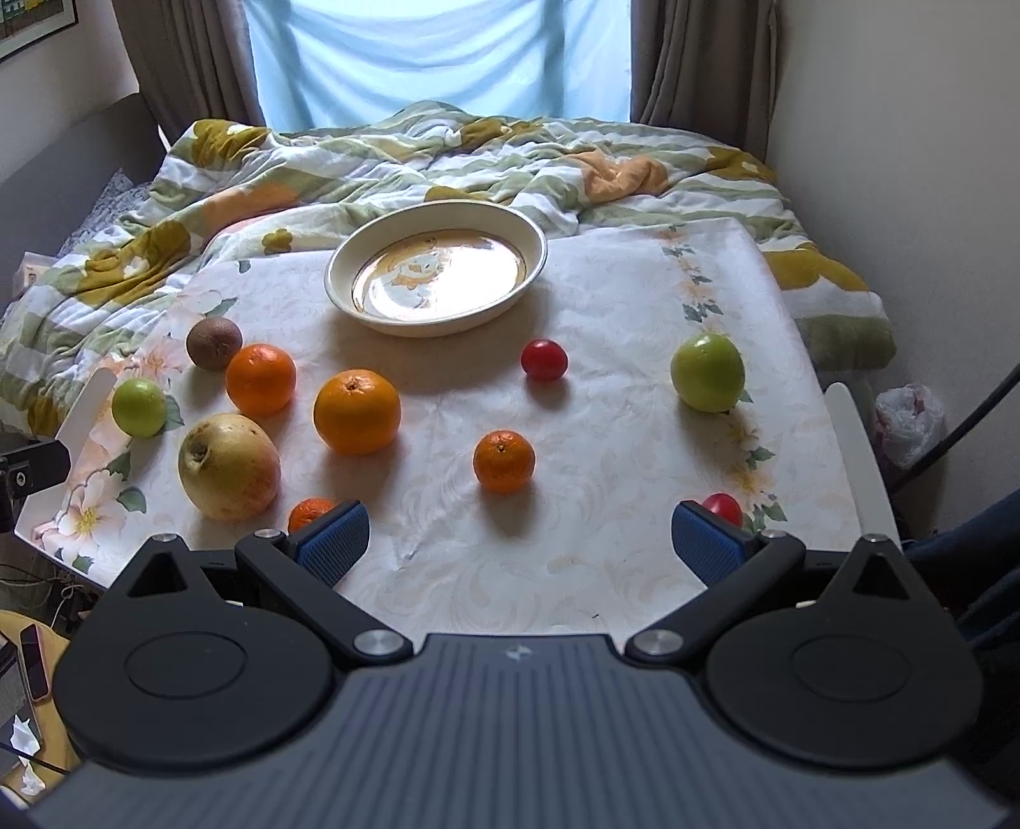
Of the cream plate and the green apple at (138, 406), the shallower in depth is the green apple.
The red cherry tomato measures 32 mm across.
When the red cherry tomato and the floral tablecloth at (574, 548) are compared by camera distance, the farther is the red cherry tomato.
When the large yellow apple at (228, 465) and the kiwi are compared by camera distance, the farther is the kiwi.
